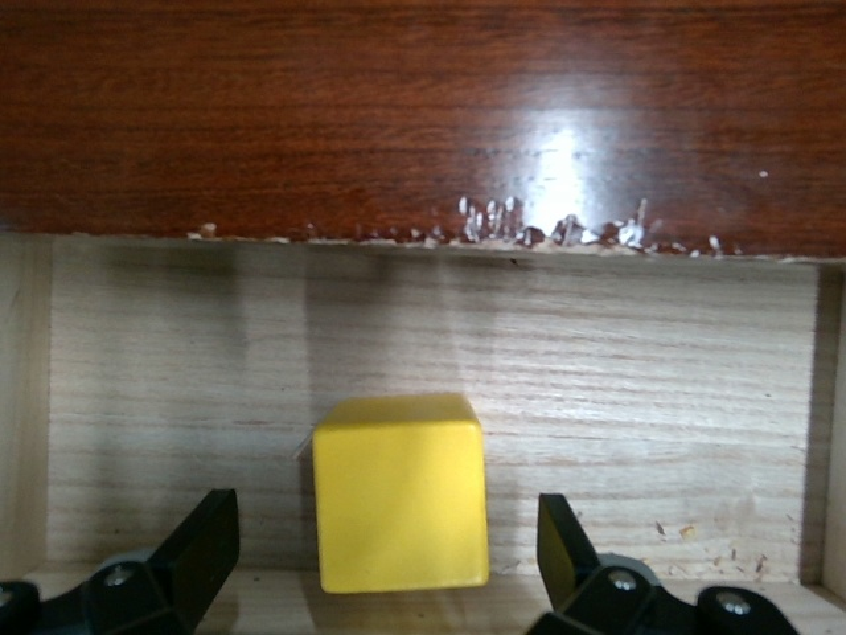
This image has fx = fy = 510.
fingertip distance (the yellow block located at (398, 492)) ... 2.0 centimeters
